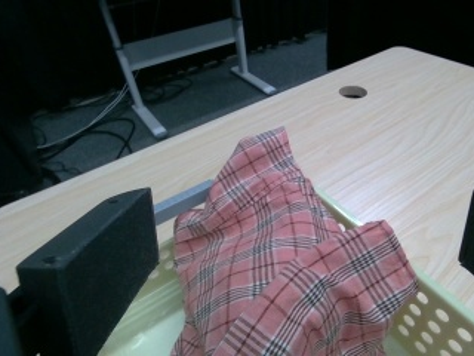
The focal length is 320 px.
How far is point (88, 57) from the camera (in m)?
2.02
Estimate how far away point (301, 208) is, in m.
0.24
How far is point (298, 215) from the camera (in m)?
0.23
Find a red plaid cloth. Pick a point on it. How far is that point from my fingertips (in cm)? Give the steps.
Where the fingertips would meet: at (307, 199), depth ≈ 11.4 cm
Red plaid cloth: at (298, 285), depth ≈ 18.6 cm
Forward = object depth − fingertip depth = 18.6 − 11.4 = 7.2 cm
Right of the fingertips ≈ 0.1 cm
Down from the fingertips ≈ 5.4 cm
Distance = √(forward² + right² + down²) = √(7.2² + 0.1² + 5.4²) = 9.0 cm
